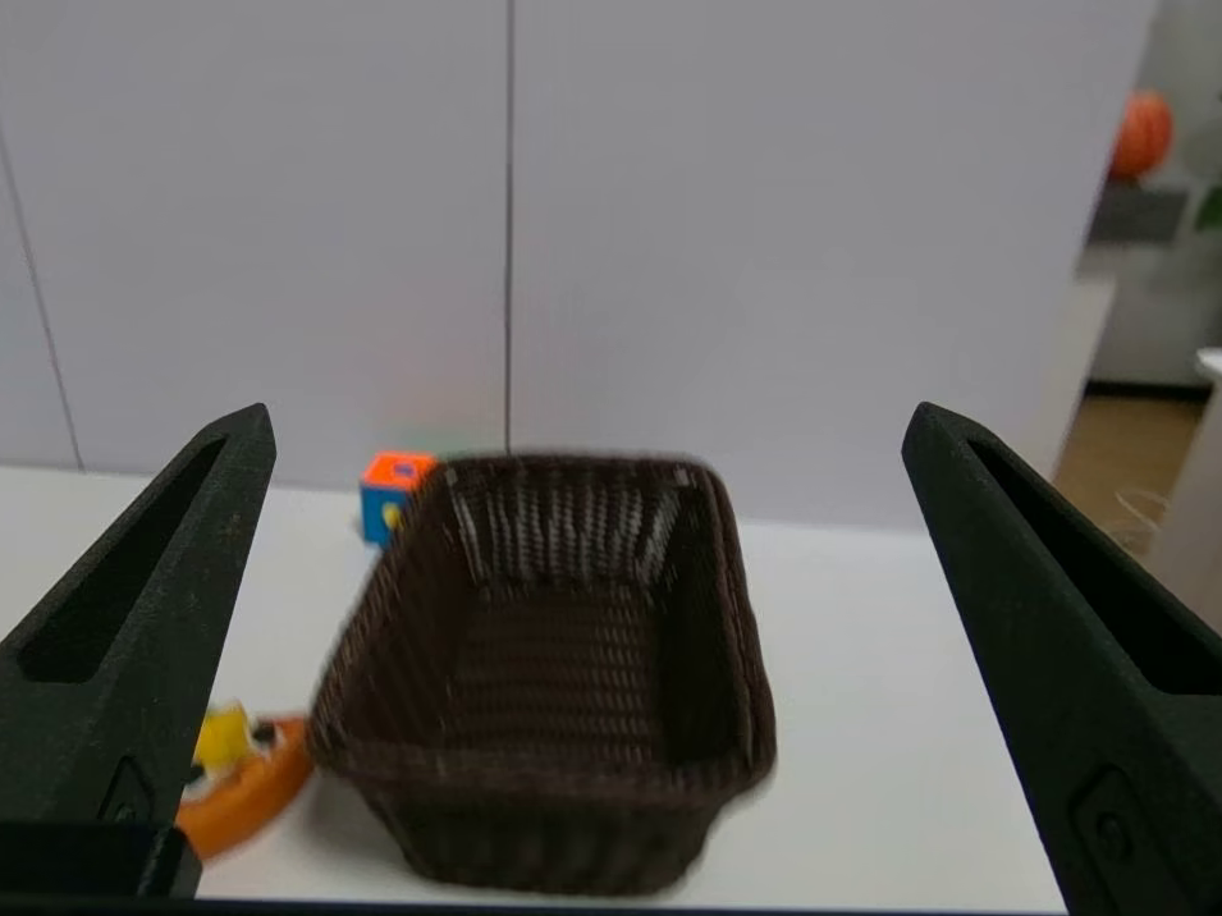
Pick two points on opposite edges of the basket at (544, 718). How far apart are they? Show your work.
Actual span ≈ 20.2 cm
Edge pixels: (327, 667), (766, 681)
Apparent span = sqrt((766 - 327)^2 + (681 - 667)^2) = 439 px
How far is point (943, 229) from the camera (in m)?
0.581
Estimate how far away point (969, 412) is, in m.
0.641
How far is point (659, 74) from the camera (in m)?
0.559
